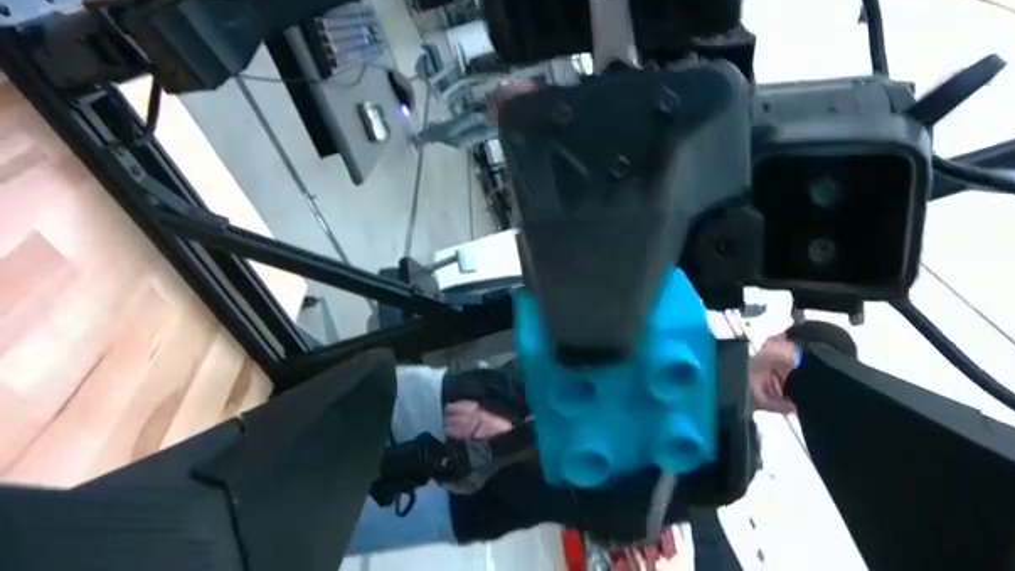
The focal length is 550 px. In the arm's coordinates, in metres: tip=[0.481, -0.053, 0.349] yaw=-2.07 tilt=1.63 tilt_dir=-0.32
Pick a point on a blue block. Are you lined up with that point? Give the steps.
Blue block: at (627, 416)
Where the gripper would land if lowered vertically: left of the image
Offset right in the image ≈ 0.003 m
Offset up in the image ≈ -0.018 m
Image right, in the arm's axes = (cos(yaw), sin(yaw)) = (cos(-2.07), sin(-2.07)) = (-0.479, -0.878)
Image up, in the arm's axes = (-sin(yaw), cos(yaw)) = (0.878, -0.479)
Move = offset right · image right + offset up · image up = 0.003 · (-0.479, -0.878) + (-0.018) · (0.878, -0.479) = (-0.017, 0.006) m
Target = tip + move = (0.481, -0.053) + (-0.017, 0.006) = (0.464, -0.047) m
Length of the move = √((-0.017)² + 0.006²) = 0.018 m
Lined up (within 0.02 m)? 0.018 < 0.02, so yes
